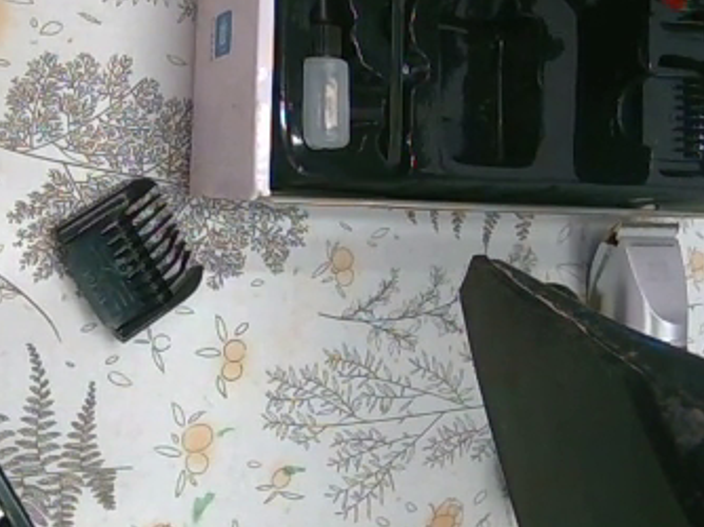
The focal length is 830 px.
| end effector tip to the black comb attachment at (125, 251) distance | 0.16 metres |
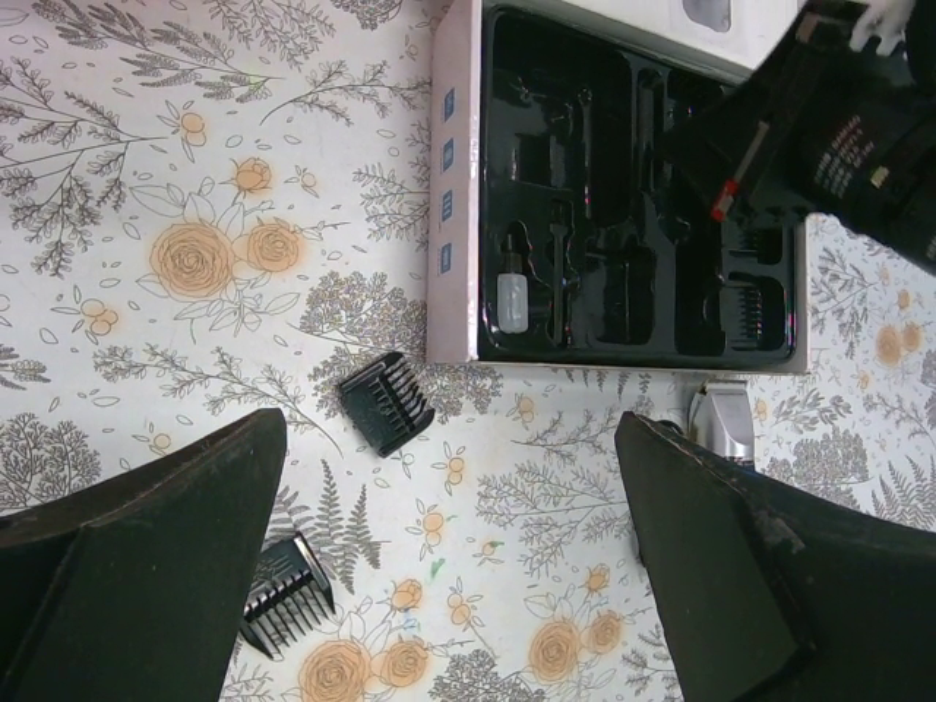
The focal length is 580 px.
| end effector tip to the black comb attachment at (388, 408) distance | 0.18 metres |
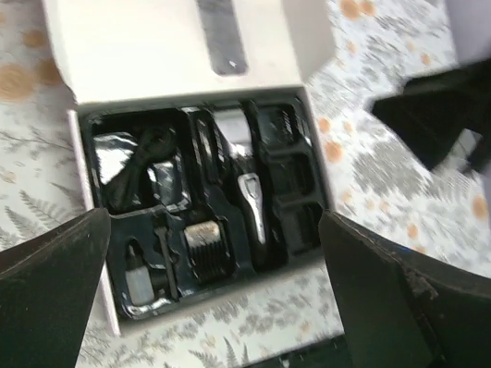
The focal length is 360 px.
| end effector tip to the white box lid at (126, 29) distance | 0.28 metres |
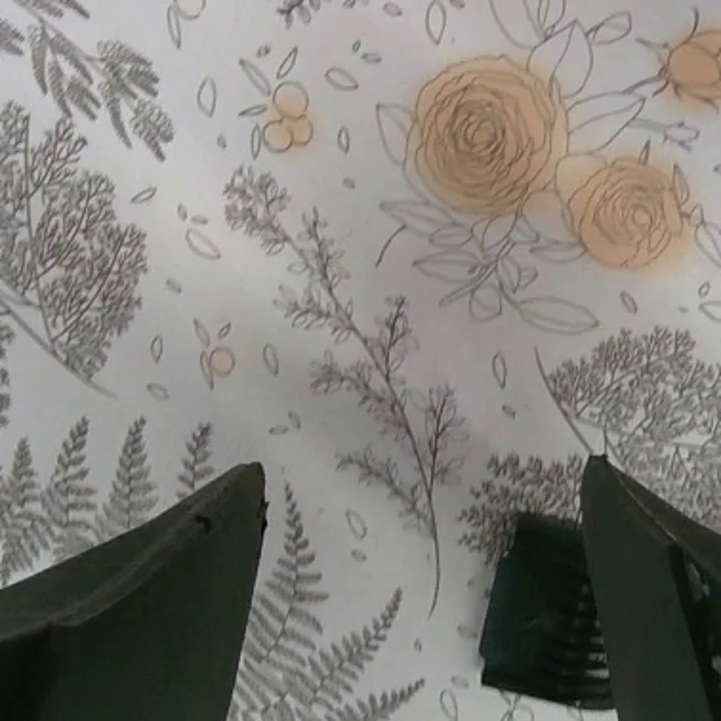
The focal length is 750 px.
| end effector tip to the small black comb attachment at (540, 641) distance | 0.07 metres |
